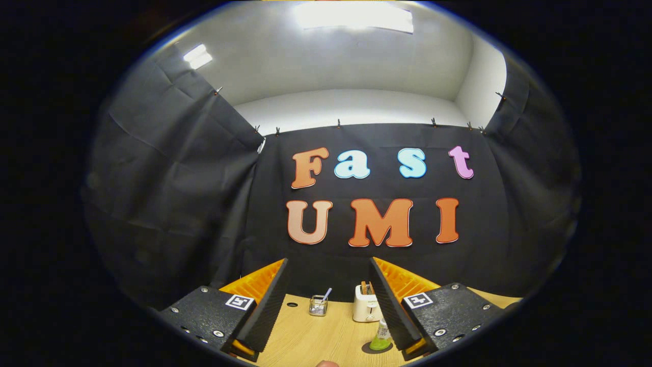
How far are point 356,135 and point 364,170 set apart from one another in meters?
0.38

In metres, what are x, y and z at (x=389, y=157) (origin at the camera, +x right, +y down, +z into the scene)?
(0.396, -0.252, 1.050)

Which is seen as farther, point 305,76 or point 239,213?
point 305,76

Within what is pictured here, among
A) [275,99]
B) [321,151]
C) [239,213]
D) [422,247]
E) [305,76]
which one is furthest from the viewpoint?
[275,99]

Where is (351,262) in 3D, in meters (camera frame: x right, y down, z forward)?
(0.111, 0.439, 0.801)

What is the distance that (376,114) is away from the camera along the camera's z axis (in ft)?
5.82

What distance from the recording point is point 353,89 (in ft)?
6.99

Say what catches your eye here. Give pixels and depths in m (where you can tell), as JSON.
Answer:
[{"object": "dark round coaster", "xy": [371, 348]}, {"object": "small glass", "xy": [318, 305]}, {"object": "wooden table", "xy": [305, 341]}, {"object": "white toaster", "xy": [367, 304], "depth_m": 0.434}]

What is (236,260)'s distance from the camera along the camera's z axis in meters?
0.83

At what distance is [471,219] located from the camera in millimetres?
735

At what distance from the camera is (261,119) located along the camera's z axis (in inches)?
78.67

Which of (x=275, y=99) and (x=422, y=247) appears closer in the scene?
(x=422, y=247)

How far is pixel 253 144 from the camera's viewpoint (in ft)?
4.21

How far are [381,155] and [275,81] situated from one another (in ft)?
7.03

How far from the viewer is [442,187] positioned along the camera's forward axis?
2.855ft

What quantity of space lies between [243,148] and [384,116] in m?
1.58

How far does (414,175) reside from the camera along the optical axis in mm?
948

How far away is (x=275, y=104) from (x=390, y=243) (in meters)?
2.56
